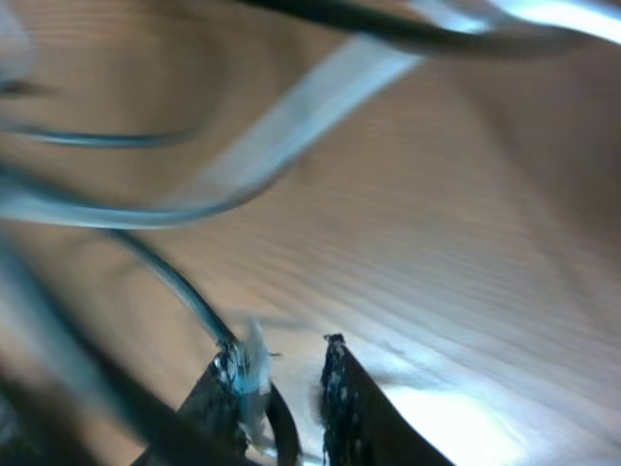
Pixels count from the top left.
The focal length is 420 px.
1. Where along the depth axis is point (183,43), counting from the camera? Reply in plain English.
Close to 340 mm.
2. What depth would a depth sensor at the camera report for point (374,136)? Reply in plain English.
Around 244 mm.
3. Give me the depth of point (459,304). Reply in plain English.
Estimated at 213 mm.
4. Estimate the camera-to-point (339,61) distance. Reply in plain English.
About 260 mm.
